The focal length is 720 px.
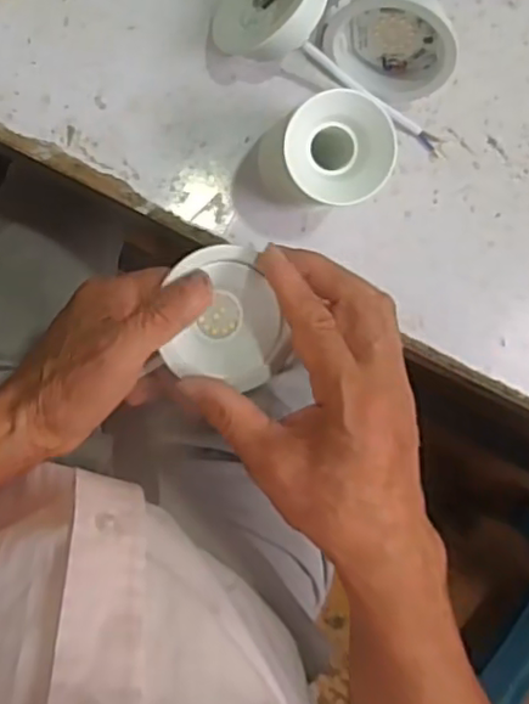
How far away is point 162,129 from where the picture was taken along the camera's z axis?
15.96 inches

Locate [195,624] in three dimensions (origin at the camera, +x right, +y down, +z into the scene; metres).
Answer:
(-0.031, 0.108, 0.321)

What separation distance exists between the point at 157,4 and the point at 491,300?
268 mm

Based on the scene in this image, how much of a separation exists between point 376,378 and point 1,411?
16.8 cm

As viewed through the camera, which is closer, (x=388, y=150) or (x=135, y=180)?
(x=388, y=150)

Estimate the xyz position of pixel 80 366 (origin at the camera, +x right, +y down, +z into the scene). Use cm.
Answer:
(-8.1, 0.5, 31.2)

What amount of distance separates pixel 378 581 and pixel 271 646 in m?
0.08

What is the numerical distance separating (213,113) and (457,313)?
0.614ft

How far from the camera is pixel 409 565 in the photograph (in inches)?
13.75

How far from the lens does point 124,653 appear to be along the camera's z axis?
11.51 inches

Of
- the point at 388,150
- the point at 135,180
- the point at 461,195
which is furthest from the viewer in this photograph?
the point at 461,195

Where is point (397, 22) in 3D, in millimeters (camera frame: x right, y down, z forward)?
(75, -188, 400)

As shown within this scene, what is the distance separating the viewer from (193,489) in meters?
0.49

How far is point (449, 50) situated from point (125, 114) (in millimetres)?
183

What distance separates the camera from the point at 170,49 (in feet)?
1.32

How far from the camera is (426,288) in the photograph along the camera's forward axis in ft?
1.47

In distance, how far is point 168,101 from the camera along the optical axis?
1.329ft

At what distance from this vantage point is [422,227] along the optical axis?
0.45 m

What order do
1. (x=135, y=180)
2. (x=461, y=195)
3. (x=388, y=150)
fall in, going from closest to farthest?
1. (x=388, y=150)
2. (x=135, y=180)
3. (x=461, y=195)

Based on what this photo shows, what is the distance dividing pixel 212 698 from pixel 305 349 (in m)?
0.14

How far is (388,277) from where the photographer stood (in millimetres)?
444

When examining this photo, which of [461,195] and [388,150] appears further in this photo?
[461,195]
